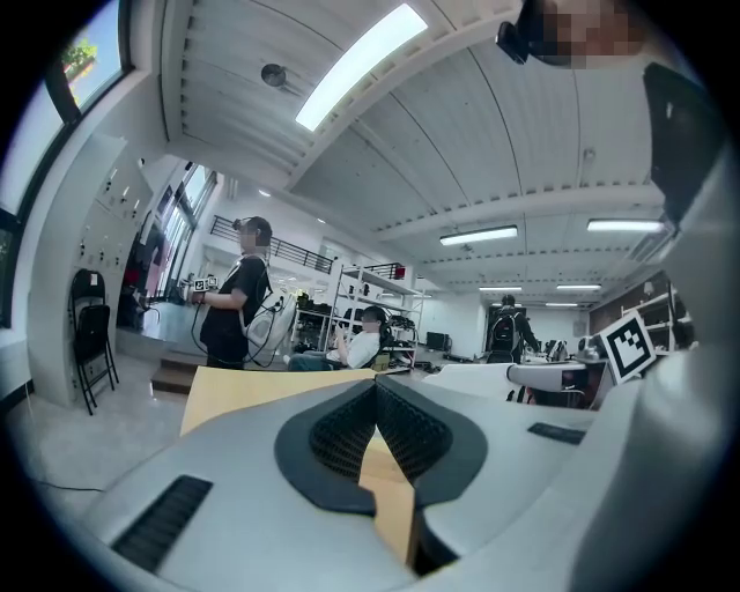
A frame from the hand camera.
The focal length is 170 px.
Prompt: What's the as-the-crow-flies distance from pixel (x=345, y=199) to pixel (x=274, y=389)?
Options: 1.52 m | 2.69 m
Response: 2.69 m

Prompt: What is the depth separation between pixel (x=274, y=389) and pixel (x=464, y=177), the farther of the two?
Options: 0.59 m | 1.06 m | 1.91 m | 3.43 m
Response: 1.06 m

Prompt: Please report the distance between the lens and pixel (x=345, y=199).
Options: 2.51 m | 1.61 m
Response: 2.51 m

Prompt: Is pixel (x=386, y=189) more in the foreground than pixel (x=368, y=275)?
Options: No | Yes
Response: Yes

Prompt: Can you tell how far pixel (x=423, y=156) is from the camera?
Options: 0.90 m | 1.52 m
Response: 1.52 m

